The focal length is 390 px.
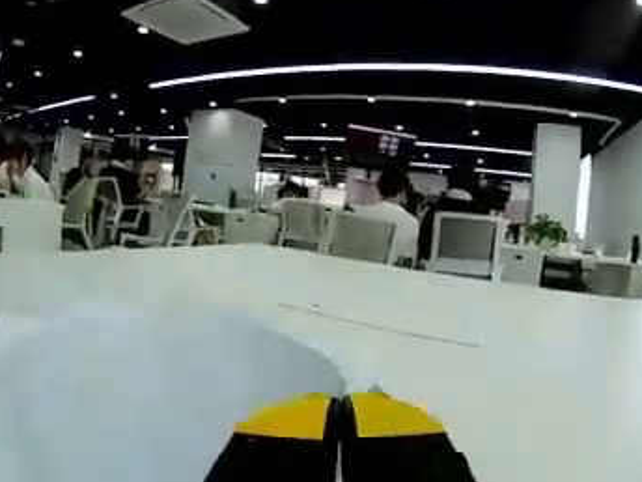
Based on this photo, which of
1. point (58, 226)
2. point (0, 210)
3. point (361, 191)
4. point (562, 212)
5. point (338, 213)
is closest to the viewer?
point (0, 210)

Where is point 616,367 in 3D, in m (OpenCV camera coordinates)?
(0.349, 0.158, 0.355)

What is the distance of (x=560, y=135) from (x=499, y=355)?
5.882 meters

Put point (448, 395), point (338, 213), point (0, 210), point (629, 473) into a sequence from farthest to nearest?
point (338, 213), point (0, 210), point (448, 395), point (629, 473)

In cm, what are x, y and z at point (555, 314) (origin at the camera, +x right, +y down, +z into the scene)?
(42.9, 14.2, 62.5)

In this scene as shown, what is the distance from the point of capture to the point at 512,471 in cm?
19.1

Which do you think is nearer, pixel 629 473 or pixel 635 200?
pixel 629 473

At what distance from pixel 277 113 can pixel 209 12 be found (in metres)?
2.473

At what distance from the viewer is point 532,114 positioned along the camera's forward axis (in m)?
5.033

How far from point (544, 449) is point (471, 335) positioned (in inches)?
11.00

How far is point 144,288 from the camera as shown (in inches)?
20.77

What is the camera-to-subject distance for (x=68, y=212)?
244.5 centimetres

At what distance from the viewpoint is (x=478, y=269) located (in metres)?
2.393

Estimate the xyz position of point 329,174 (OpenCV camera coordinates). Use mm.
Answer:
(112, -897, 5284)

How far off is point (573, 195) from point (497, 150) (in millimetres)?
1383

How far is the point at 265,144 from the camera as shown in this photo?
5.625 meters

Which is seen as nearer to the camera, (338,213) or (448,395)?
(448,395)

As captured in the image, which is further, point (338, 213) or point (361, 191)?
point (361, 191)

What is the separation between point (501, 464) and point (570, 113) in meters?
5.716

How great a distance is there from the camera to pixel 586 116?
448.4 centimetres

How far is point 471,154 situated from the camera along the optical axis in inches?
211.09

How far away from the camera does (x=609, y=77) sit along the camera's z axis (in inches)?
122.94

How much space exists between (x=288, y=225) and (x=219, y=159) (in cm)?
197.8
